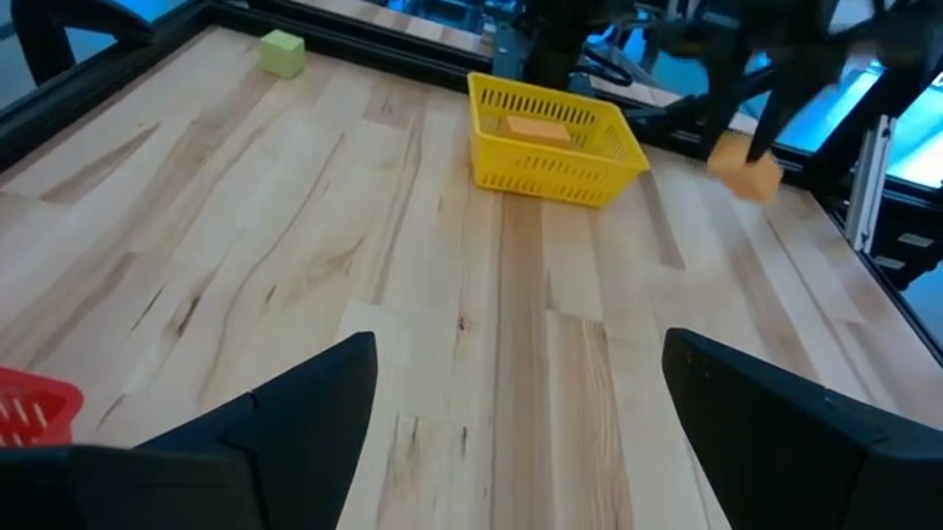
<question>Edge to edge, how wide is the yellow bin? A rough figure will do.</question>
<answer>15 cm</answer>
<question>How far is the yellow bin from me, looking through this camera? A rough figure will do.</question>
<answer>39 cm</answer>
<question>Using depth, how far is the yellow bin at pixel [557, 155] from the orange block at pixel [755, 174]? A rough figure will do.</question>
<answer>16 cm</answer>
